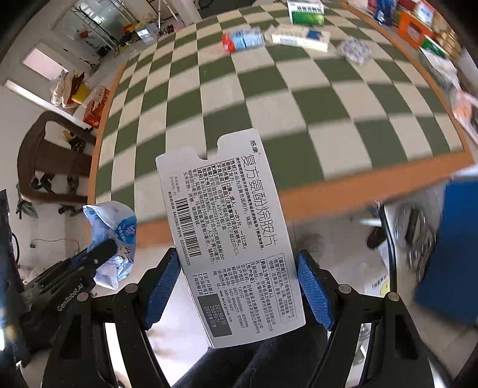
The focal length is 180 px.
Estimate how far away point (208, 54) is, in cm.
31.7
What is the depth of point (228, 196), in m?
0.102
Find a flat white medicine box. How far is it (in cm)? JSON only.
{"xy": [230, 239], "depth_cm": 10.1}
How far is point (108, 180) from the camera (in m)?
0.320
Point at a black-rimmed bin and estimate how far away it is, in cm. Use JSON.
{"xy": [388, 239], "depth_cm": 42.0}
